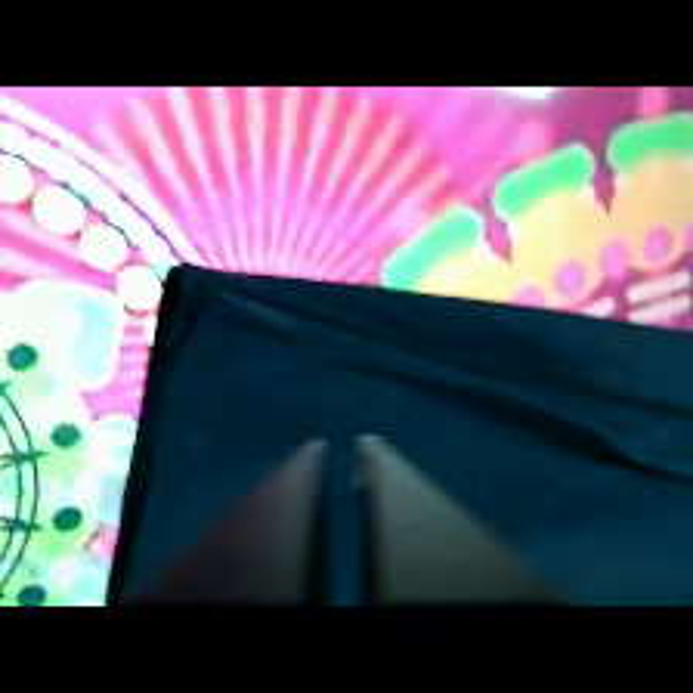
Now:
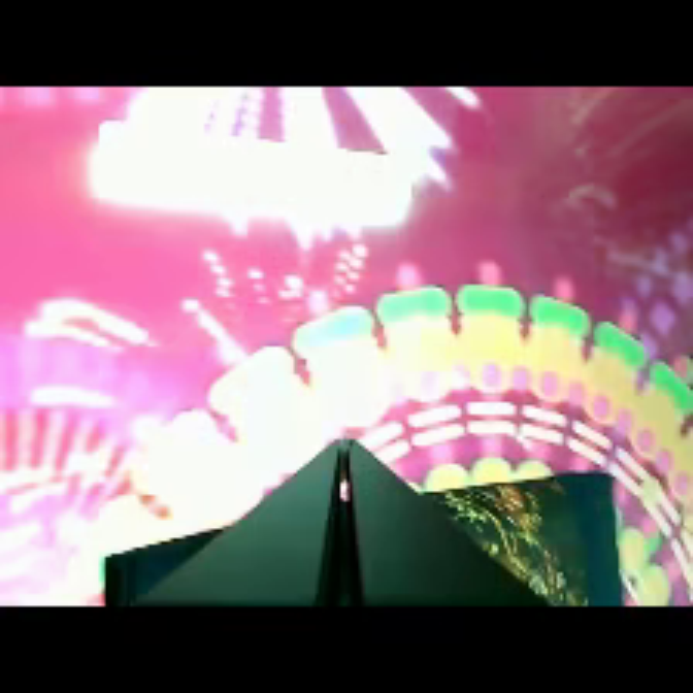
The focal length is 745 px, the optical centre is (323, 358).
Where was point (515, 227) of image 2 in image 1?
out of view
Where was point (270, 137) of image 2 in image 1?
out of view
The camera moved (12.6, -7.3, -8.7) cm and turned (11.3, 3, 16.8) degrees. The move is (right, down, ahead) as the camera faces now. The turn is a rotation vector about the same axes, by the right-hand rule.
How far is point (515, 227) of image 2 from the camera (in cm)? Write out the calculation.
In image 1: out of view, so can't triangulate
Depth: about 50.5 cm
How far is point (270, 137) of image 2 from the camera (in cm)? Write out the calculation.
In image 1: out of view, so can't triangulate
Depth: about 43.4 cm
